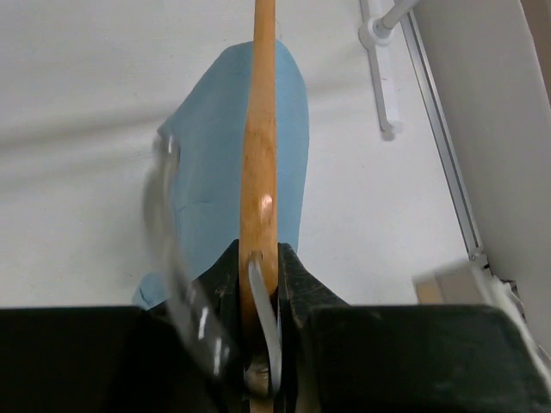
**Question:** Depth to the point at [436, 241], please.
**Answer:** about 61.7 cm

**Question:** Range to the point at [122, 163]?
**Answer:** about 43.7 cm

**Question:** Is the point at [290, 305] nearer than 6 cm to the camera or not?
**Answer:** no

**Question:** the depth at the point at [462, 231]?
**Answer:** about 65.3 cm

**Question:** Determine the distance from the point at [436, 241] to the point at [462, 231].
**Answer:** about 7.9 cm

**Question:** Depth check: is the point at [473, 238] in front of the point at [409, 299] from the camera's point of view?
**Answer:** no

